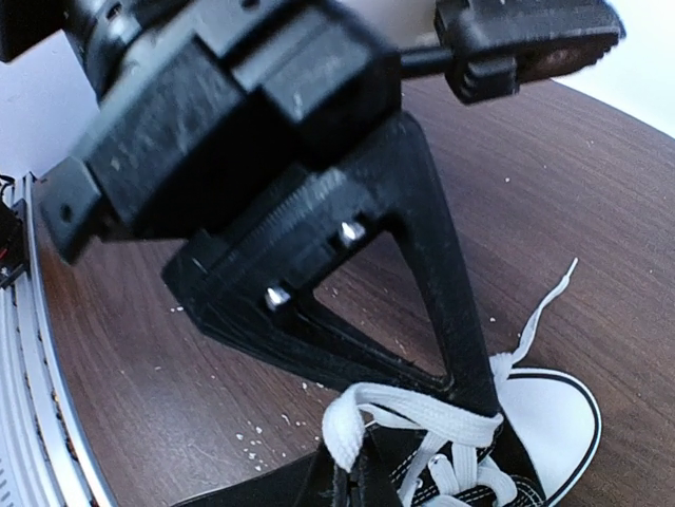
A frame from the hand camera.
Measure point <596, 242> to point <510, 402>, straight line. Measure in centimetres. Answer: 18.6
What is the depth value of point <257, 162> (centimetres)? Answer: 6.2
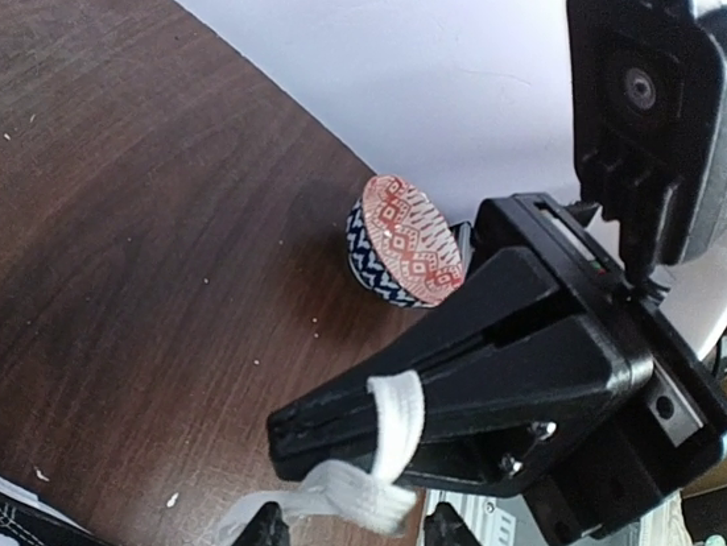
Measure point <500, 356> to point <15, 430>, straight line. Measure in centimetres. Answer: 20.8
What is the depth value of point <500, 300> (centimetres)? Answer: 10.3
